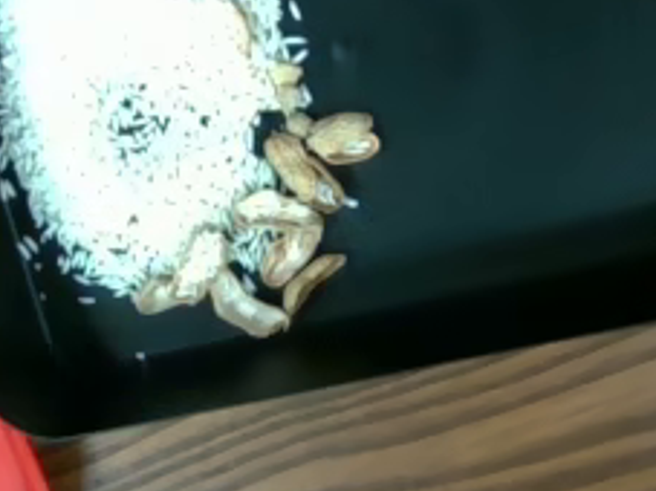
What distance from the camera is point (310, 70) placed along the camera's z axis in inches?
11.48

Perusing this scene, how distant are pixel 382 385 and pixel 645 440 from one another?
85 millimetres

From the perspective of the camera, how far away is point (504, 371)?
0.311 meters

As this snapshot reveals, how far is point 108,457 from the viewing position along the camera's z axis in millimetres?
329

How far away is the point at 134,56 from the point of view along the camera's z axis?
0.293 meters

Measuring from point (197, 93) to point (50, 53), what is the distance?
0.050 m

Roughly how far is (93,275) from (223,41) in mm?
89

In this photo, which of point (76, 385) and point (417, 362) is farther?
point (76, 385)

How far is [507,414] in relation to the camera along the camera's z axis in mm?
314

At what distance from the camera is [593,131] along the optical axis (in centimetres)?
29.1

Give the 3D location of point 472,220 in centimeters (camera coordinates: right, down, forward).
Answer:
(4.4, -0.8, 29.9)

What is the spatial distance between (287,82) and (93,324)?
0.346ft

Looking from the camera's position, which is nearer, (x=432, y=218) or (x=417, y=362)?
(x=417, y=362)

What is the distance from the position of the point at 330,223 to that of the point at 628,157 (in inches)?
3.59

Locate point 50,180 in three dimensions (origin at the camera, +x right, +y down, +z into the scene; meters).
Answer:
(-0.093, -0.022, 0.305)

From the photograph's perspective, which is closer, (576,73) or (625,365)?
(576,73)

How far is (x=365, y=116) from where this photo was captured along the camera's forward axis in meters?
0.291

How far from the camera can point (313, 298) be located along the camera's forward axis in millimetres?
307

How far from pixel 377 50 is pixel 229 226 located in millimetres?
72

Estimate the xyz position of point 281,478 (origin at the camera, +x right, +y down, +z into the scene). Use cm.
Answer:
(-1.7, 8.1, 32.6)

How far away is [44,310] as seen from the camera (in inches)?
12.42
